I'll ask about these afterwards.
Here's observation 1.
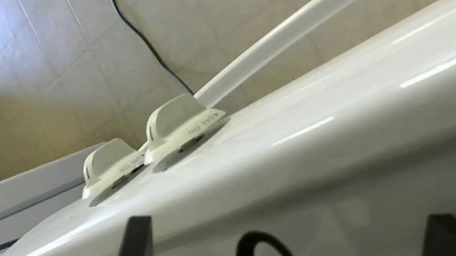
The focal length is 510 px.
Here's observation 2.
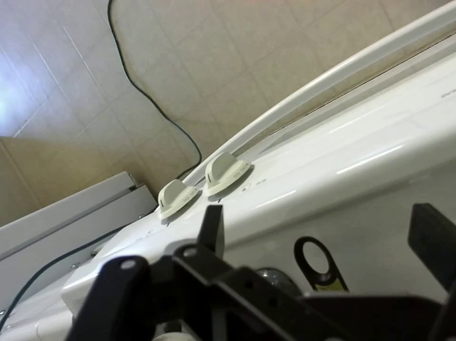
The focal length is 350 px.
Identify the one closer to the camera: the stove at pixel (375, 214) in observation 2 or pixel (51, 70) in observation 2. The stove at pixel (375, 214) in observation 2, by the look of it.
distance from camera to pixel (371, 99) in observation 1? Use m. That's 0.16 metres.
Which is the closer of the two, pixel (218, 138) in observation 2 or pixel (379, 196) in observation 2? That would be pixel (379, 196) in observation 2.
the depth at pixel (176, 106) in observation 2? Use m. Its depth is about 1.52 metres.
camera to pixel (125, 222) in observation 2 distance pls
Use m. Roughly 1.59 metres from the viewpoint.
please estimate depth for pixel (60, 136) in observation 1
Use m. It's roughly 1.99 metres from the lens.
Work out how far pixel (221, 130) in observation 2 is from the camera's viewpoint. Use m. About 1.43 metres from the camera.
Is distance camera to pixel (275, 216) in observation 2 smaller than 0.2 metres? No.
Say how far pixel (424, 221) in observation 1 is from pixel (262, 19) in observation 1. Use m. Close to 1.18 metres.
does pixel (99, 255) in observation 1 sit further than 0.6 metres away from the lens No.
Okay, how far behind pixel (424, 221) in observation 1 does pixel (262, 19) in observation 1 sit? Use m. Pixel (262, 19) in observation 1 is 1.14 metres farther back.
